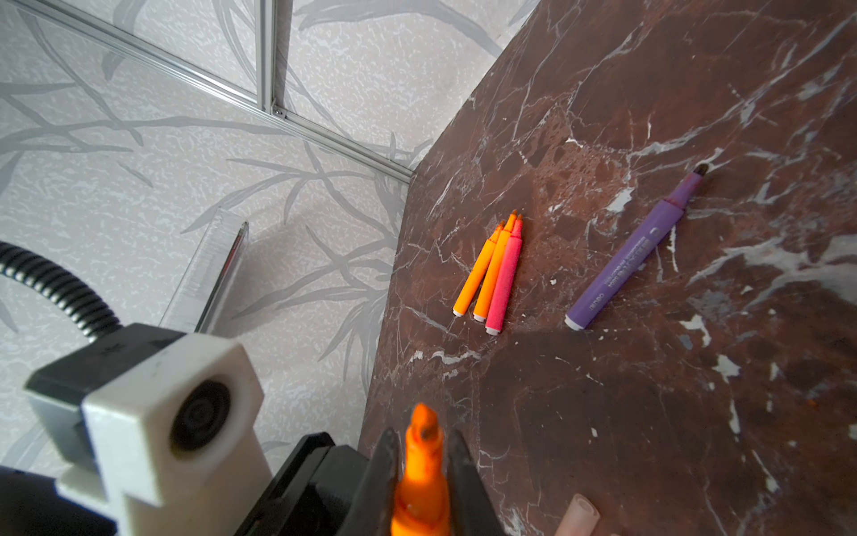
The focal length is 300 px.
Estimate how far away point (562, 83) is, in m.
0.337
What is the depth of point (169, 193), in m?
0.633
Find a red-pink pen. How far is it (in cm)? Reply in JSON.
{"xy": [506, 282], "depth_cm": 31.4}
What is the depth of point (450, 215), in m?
0.517
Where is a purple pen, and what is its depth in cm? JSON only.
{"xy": [630, 250], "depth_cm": 20.0}
